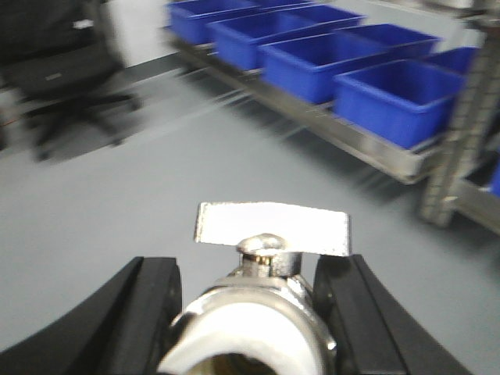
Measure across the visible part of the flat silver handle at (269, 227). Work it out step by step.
Real span: about 5.2 cm
Opposite edges: (196, 221), (349, 234)
Apparent span = sqrt((349 - 196)^2 + (234 - 221)^2) = 154 px
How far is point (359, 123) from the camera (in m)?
1.434
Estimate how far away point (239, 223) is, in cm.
12.0
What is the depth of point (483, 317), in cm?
121.8
